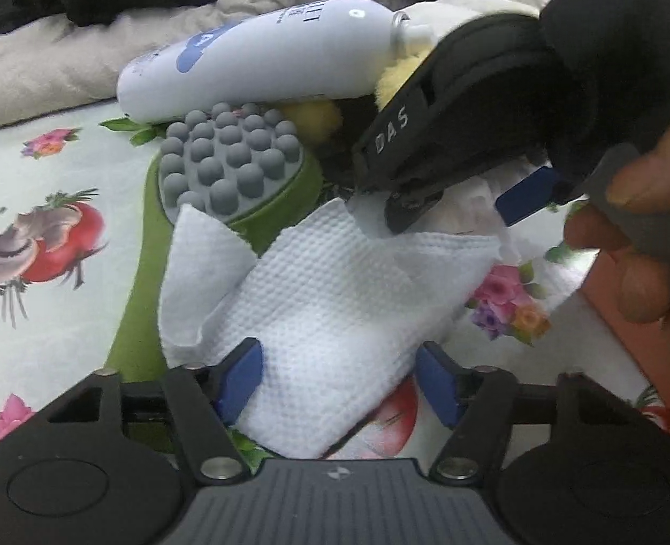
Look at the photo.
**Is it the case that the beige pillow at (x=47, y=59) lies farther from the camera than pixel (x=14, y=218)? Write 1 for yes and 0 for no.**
1

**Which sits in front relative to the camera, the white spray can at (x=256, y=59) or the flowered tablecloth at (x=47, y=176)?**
The white spray can.

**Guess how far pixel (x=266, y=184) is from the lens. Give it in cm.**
19.1 cm.

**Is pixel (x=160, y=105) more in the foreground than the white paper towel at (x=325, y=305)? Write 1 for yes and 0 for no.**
0

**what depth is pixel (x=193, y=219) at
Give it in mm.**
151 mm.

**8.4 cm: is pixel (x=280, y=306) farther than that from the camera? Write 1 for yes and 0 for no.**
1

